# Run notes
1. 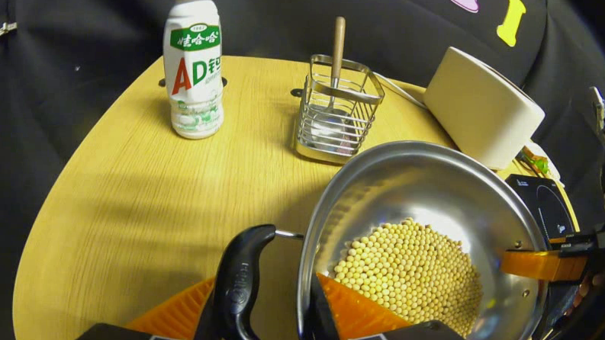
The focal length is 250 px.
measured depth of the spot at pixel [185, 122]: 24.5 centimeters
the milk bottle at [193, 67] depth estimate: 19.6 centimeters
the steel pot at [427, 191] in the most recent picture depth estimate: 23.1 centimeters
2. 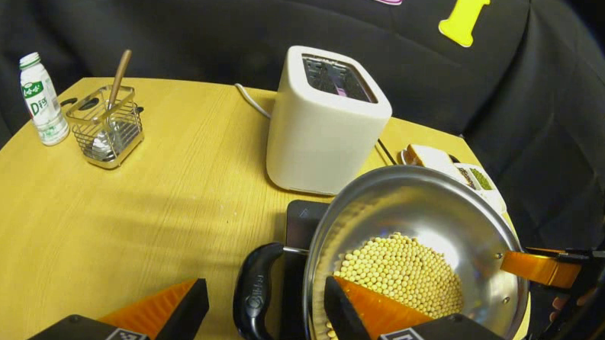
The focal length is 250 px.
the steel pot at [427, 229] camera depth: 25.3 centimeters
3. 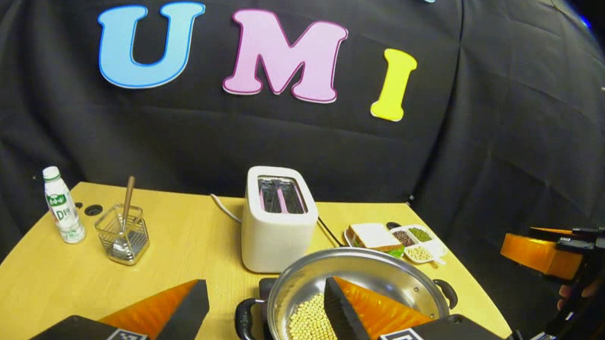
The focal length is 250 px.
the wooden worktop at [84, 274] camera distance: 28.4 centimeters
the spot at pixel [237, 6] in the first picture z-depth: 41.2 centimeters
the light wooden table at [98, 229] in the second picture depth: 20.9 centimeters
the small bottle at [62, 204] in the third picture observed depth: 30.5 centimeters
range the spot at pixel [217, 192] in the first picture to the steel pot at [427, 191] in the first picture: 21.2 centimeters
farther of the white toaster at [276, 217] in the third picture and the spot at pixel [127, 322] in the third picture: the white toaster at [276, 217] in the third picture
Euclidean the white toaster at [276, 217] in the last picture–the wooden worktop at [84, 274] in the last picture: 40.8 centimeters
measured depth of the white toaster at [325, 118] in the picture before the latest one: 23.6 centimeters
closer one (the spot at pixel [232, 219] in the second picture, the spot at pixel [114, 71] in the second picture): the spot at pixel [232, 219] in the second picture
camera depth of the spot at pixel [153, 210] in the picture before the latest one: 25.6 centimeters
